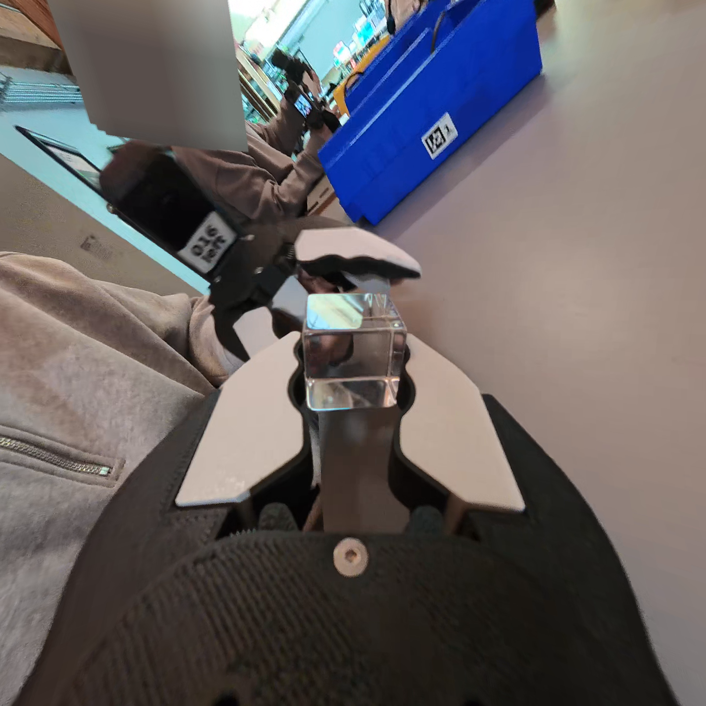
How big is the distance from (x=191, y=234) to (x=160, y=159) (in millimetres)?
46

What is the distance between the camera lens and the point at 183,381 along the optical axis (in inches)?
13.37

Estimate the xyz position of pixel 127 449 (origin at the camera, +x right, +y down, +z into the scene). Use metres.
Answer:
(-0.180, 0.077, 0.236)

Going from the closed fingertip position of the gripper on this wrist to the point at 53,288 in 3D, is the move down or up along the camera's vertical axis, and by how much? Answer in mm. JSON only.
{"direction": "up", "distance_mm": 53}

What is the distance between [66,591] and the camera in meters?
0.049

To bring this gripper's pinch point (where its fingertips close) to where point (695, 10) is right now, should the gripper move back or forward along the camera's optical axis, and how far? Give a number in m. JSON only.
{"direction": "forward", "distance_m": 0.097}

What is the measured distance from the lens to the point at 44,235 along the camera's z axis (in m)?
3.328

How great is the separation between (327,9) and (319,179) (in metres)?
5.714

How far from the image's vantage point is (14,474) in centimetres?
18.1

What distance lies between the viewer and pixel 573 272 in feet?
0.614

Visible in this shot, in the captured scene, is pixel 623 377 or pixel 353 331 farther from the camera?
pixel 623 377

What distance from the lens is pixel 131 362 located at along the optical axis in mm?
276

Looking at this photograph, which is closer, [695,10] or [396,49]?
[695,10]

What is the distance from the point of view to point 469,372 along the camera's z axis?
0.198 meters

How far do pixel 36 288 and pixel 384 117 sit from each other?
40.2 cm

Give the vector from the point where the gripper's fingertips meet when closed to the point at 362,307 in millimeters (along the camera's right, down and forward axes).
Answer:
(4, -12, -21)

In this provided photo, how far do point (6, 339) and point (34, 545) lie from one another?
0.514ft

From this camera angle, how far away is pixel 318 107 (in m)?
0.778

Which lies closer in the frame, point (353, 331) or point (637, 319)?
point (353, 331)

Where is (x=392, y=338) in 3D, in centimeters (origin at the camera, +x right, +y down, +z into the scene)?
(1.5, -0.5, 11.1)

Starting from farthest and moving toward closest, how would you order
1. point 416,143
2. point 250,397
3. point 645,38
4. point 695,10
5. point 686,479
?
point 416,143, point 645,38, point 695,10, point 686,479, point 250,397

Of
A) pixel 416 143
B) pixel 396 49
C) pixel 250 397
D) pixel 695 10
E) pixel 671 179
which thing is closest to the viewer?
pixel 250 397

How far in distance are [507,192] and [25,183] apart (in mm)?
4786

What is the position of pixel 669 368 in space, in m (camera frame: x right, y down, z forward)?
(0.140, 0.007, 0.131)

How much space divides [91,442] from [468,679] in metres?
0.285

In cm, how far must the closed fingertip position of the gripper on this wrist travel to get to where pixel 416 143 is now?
36.1

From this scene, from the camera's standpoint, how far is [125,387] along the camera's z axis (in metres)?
0.257
